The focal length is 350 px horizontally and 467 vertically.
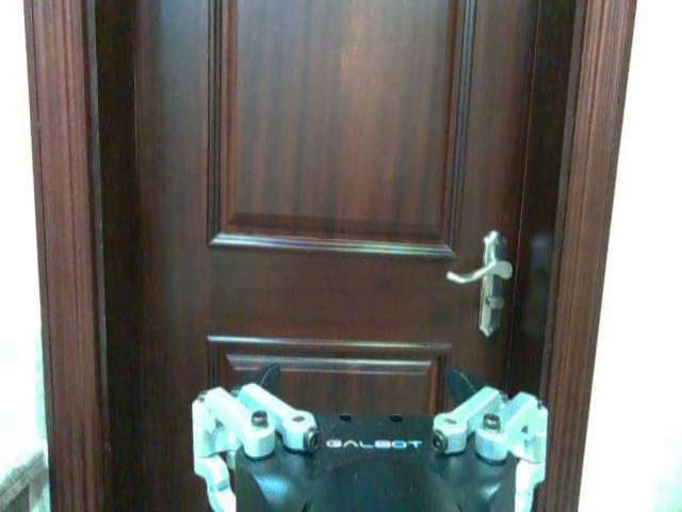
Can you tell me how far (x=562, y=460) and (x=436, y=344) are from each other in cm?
22.9

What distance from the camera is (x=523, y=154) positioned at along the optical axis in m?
0.59

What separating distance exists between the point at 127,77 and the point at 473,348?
0.64 m

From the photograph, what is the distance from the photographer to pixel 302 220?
1.902ft

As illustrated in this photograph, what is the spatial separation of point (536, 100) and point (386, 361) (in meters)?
0.40

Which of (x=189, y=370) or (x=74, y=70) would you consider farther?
(x=189, y=370)

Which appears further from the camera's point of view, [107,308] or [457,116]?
[457,116]

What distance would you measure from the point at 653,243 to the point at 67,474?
927 millimetres

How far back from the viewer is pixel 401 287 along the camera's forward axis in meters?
0.59

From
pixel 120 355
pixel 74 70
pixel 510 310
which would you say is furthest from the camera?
pixel 510 310

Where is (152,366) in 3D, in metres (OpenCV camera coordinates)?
(-0.319, 0.135, 0.591)

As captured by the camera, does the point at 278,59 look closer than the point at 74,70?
No

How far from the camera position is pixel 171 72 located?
1.798 feet

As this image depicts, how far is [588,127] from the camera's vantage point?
506mm

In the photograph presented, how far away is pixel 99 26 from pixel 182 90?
11.4 centimetres

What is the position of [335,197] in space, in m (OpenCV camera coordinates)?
(-0.012, -0.076, 0.581)

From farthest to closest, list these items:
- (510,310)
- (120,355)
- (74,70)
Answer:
(510,310) > (120,355) > (74,70)

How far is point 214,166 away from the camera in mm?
562

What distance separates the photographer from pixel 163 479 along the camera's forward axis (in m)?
0.61

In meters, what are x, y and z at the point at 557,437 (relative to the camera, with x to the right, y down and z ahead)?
(0.335, 0.208, 0.539)

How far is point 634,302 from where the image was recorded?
0.56 m

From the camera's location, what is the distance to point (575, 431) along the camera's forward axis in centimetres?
53.7

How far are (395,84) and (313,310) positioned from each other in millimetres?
311
